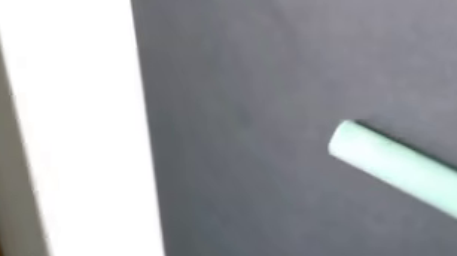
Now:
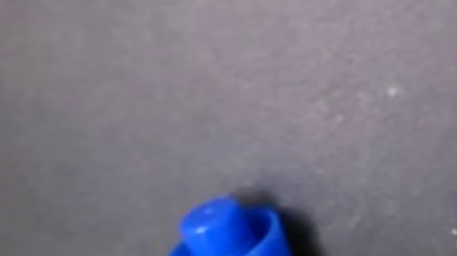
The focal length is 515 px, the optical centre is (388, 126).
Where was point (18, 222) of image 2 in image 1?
[365, 60]
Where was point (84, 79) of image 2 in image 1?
out of view
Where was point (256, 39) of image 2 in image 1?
out of view
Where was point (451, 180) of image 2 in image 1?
out of view
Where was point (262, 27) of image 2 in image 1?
out of view
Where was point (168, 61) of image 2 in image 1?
out of view
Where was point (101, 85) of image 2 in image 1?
out of view
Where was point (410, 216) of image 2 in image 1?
out of view
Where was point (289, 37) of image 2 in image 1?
out of view
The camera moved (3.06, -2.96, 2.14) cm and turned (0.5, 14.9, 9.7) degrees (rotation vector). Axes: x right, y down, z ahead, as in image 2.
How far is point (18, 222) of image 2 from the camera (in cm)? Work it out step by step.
Match in image 1: (365, 60)
Lens distortion: small
Corrected for the turn = (365, 60) rotated by (-0.5, -14.9, -9.7) degrees = (216, 78)
Shift in x = 216 - 18 = 198 px
Pixels from centre = 216 - 388 = -172 px
Depth = (focal length · move right - pixels from centre · move ahead) / shift = (515 · 3.06 - (-172) · 2.14) / 198 = (1575.9 - (-368.08)) / 198 = 1943.98 / 198 = 9.8 cm
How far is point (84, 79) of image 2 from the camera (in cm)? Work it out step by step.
Match in image 1: out of view, so can't triangulate
Depth ≈ 8.3 cm
